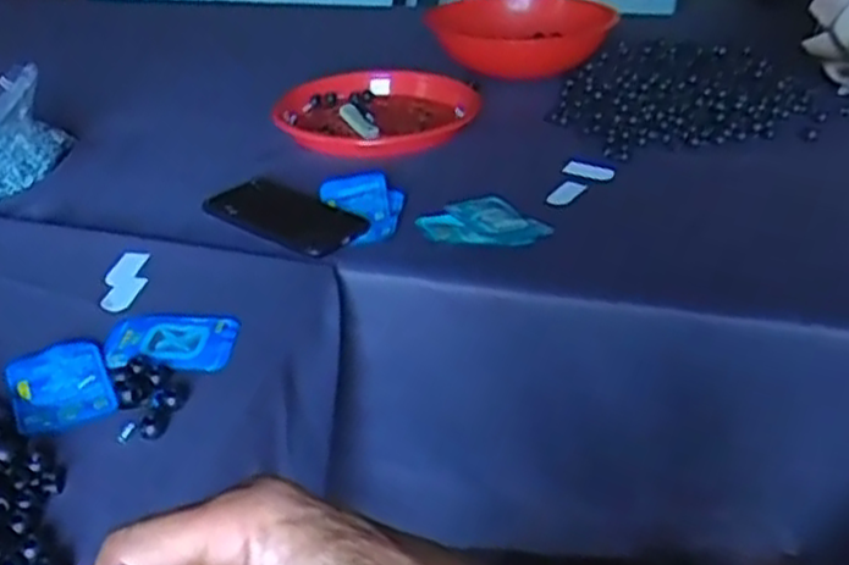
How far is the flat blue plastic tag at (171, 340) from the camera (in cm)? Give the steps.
Edges: (106, 339), (234, 344)
Real size ≈ 9.5 cm
Apparent size = sqrt((234 - 106)^2 + (344 - 339)^2) = 128 px
Focal length ≈ 890 px
Depth = focal length * real size / apparent size = 890 * 9.5 / 128 = 66.1 cm
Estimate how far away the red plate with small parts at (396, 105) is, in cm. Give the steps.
Edges: (271, 113), (478, 113)
Real size ≈ 24.0 cm
Apparent size = 478 - 271 = 207 px
Depth = focal length * real size / apparent size = 890 * 24.0 / 207 = 103.2 cm
